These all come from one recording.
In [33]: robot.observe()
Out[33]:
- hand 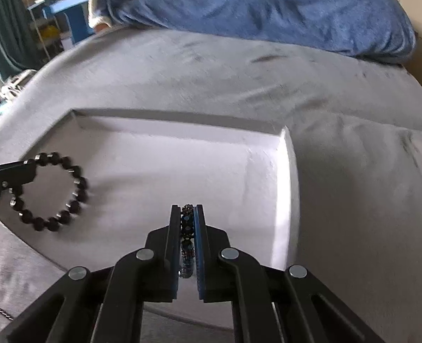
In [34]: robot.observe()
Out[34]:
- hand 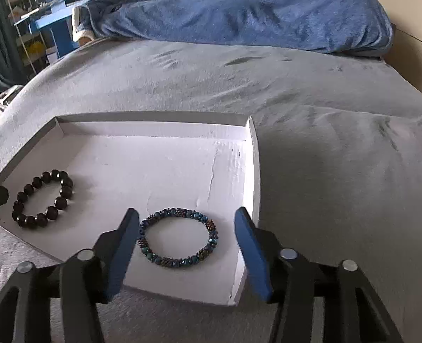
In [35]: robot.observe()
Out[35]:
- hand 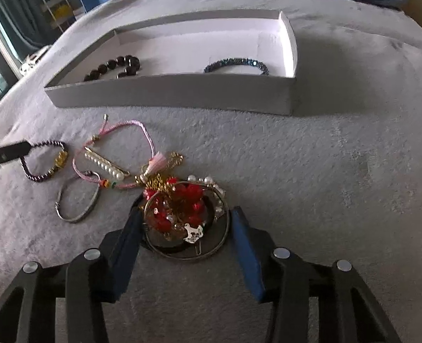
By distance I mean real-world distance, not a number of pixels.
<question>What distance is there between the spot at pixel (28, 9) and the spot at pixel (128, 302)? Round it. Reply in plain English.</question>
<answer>roughly 226 cm</answer>
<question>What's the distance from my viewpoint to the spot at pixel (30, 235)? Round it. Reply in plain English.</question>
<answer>The spot at pixel (30, 235) sits about 13 cm away.</answer>
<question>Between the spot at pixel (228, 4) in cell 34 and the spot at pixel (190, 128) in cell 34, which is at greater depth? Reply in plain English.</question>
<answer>The spot at pixel (228, 4) in cell 34 is further.</answer>
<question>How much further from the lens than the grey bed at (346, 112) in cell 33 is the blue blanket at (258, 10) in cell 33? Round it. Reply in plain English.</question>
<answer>Looks like 30 cm.</answer>
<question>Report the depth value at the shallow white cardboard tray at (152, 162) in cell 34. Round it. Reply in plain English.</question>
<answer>That's 23 cm.</answer>
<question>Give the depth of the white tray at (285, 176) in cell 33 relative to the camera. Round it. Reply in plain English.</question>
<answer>Somewhere near 19 cm.</answer>
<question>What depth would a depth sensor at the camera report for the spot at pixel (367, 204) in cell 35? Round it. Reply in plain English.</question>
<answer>The spot at pixel (367, 204) in cell 35 sits about 12 cm away.</answer>
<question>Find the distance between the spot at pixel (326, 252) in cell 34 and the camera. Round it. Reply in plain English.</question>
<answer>The depth is 16 cm.</answer>
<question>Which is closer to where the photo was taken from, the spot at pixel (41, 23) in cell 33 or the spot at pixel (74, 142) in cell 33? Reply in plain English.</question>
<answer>Should be the spot at pixel (74, 142) in cell 33.</answer>
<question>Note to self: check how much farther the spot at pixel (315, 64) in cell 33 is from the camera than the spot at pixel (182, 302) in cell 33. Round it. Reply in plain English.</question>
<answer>It's 31 cm deeper.</answer>
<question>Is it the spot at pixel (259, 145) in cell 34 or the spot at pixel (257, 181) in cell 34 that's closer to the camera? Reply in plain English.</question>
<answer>the spot at pixel (257, 181) in cell 34</answer>
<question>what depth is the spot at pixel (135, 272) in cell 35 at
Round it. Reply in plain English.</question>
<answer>Around 11 cm.</answer>
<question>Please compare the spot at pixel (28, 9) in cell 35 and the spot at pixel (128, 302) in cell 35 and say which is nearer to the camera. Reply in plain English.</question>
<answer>The spot at pixel (128, 302) in cell 35 is nearer.</answer>
